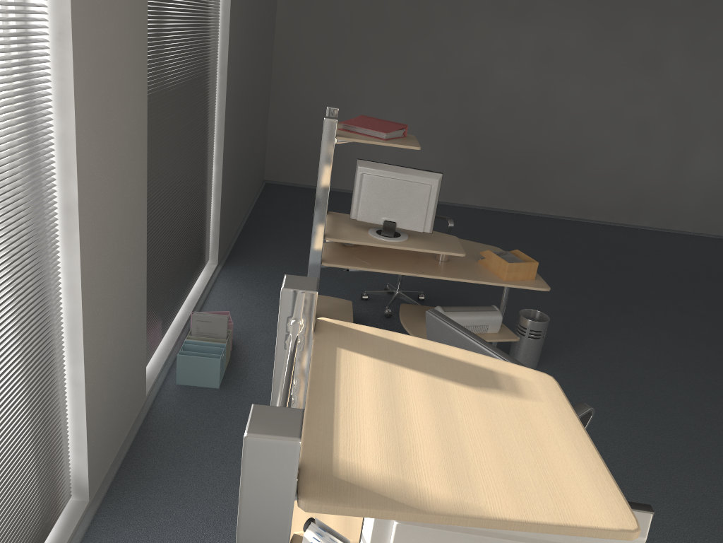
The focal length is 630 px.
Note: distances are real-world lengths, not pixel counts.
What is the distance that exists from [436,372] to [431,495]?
337mm

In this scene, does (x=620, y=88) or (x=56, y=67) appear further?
(x=620, y=88)

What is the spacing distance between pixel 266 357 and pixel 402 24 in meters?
5.03

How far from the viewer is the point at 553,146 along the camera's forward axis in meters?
8.04

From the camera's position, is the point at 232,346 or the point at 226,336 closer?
the point at 226,336

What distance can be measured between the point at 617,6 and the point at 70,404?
7465mm

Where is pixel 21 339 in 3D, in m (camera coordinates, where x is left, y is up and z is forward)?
(1.09, -0.22, 2.01)

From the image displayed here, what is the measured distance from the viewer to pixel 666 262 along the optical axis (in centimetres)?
714

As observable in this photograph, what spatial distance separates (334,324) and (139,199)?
74.2 inches

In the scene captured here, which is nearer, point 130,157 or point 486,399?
point 486,399

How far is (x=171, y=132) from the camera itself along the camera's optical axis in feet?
11.6

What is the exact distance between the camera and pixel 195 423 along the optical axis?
3.31 metres

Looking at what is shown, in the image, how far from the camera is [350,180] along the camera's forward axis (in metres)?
8.16

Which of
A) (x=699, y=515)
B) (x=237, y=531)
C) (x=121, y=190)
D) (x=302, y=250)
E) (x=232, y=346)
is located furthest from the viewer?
(x=302, y=250)

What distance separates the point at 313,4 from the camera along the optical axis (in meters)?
7.37

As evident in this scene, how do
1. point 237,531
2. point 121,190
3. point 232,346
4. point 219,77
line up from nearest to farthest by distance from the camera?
1. point 237,531
2. point 121,190
3. point 232,346
4. point 219,77

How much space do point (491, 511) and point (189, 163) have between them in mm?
3641

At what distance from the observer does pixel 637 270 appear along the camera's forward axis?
673 cm

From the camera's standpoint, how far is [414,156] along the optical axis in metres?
8.06

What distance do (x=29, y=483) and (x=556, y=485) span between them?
195cm

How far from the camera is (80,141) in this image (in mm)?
2125

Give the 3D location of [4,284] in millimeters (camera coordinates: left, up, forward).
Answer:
(1061, -39, 1861)

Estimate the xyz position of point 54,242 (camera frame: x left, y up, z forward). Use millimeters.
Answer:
(1059, 99, 2162)
